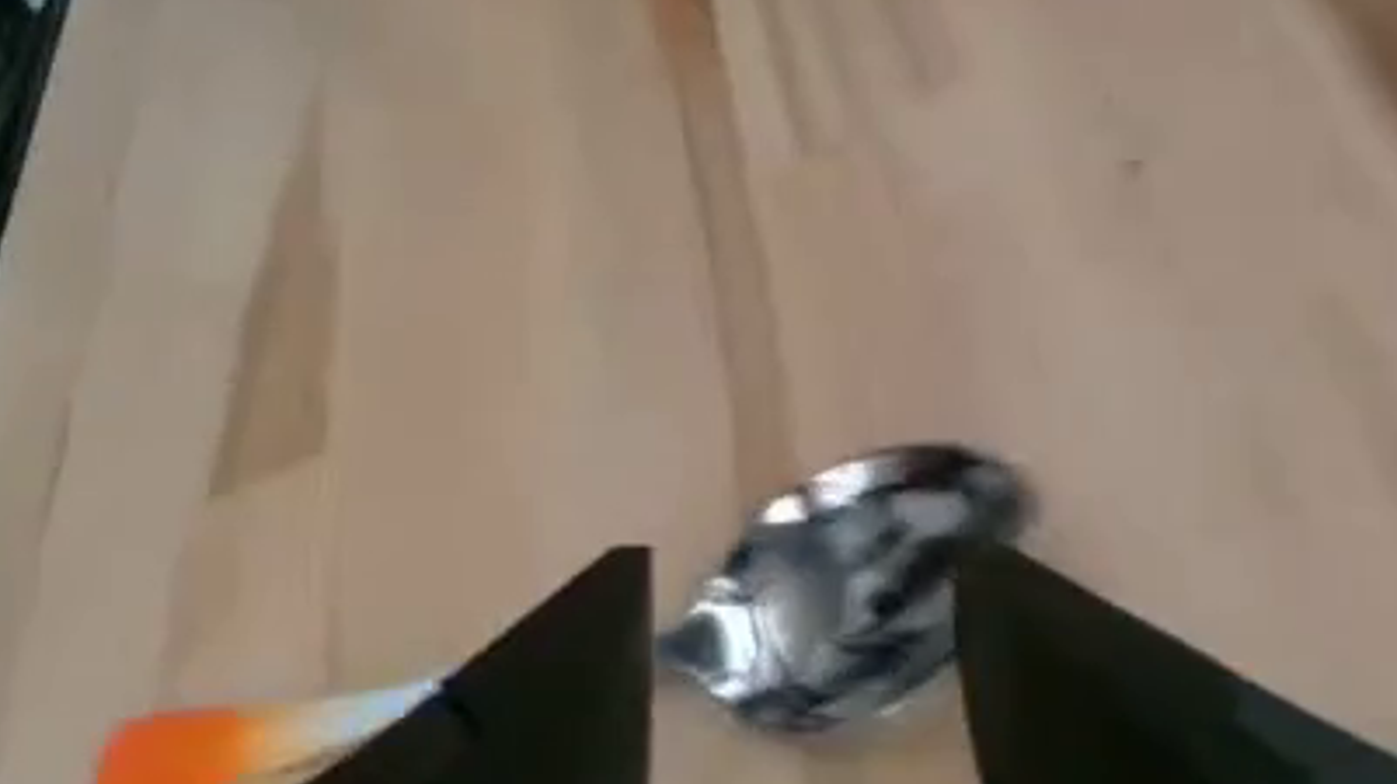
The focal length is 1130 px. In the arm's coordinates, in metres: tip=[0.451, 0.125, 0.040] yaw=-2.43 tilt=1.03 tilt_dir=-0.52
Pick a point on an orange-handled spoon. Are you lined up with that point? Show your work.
Orange-handled spoon: pixel (841, 608)
Spot straight below the gripper: (957, 719)
Error right in the image ≈ -0.012 m
Error up in the image ≈ 0.015 m
Image right, in the arm's axes = (cos(yaw), sin(yaw)) = (cos(-2.43), sin(-2.43)) = (-0.757, -0.653)
Image up, in the arm's axes = (-sin(yaw), cos(yaw)) = (0.653, -0.757)
Move = error right · image right + error up · image up = -0.012 · (-0.757, -0.653) + 0.015 · (0.653, -0.757) = (0.019, -0.004) m
Target = tip + move = (0.451, 0.125) + (0.019, -0.004) = (0.470, 0.121) m
Distance to move = √(0.019² + (-0.004)²) = 0.019 m
Lined up (within 0.02 m)? 0.019 < 0.02, so yes
